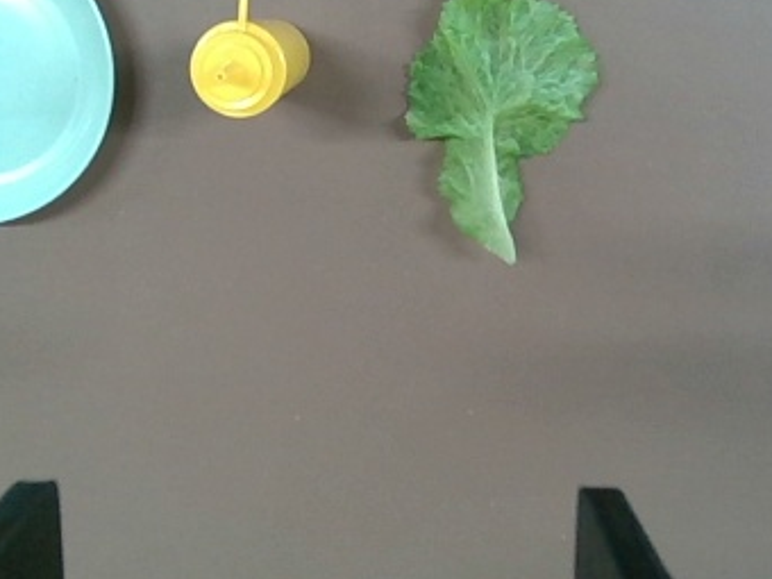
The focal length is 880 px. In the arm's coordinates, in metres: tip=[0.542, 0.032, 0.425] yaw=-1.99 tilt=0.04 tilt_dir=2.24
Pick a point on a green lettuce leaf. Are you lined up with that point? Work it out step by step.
Green lettuce leaf: pixel (502, 80)
Spot straight below the gripper: (374, 180)
Error right in the image: about 0.083 m
Error up in the image: about 0.065 m
Image right, in the arm's axes = (cos(yaw), sin(yaw)) = (cos(-1.99), sin(-1.99)) = (-0.407, -0.913)
Image up, in the arm's axes = (-sin(yaw), cos(yaw)) = (0.913, -0.407)
Move = error right * image right + error up * image up = 0.083 * (-0.407, -0.913) + 0.065 * (0.913, -0.407) = (0.026, -0.102) m
Goal = tip + move = (0.542, 0.032) + (0.026, -0.102) = (0.568, -0.070) m
Distance to move = sqrt(0.026^2 + (-0.102)^2) = 0.105 m
Lined up (within 0.02 m)? 0.105 >= 0.02, so no
